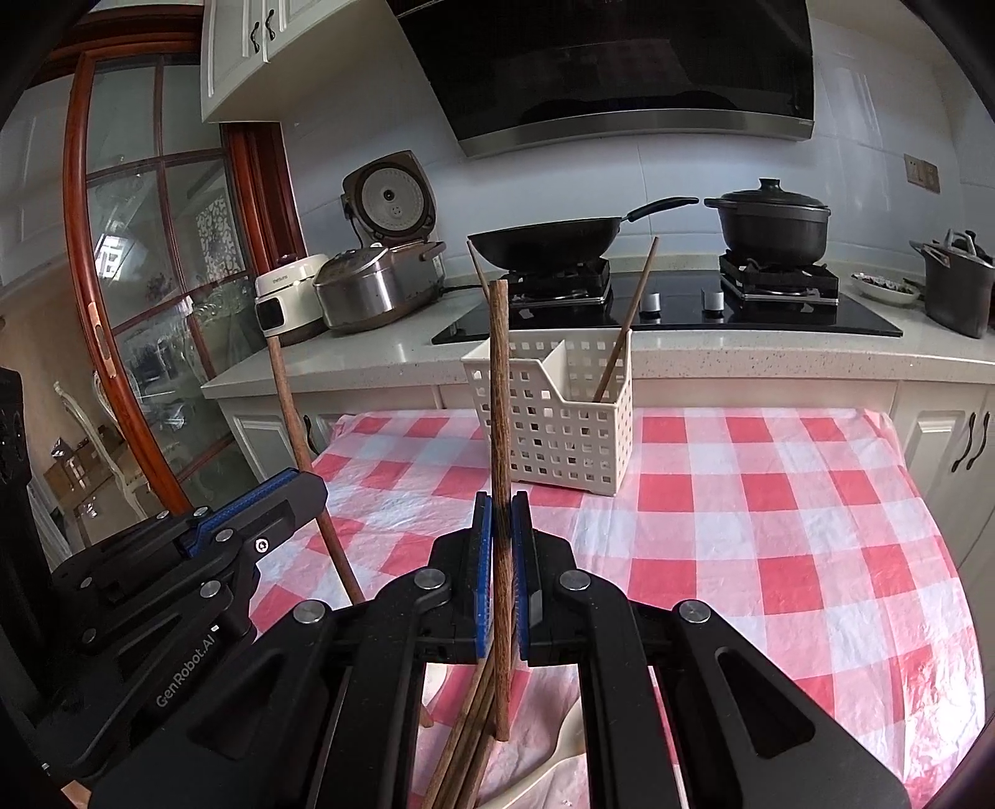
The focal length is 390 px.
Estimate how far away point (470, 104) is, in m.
0.69
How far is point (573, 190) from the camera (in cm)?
87.7
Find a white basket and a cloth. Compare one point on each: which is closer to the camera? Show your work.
White basket: pixel (571, 442), depth ≈ 35.5 cm
Cloth: pixel (796, 521), depth ≈ 26.9 cm
Compare the depths: 26.9 < 35.5
Closer: cloth
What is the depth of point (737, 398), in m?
0.44
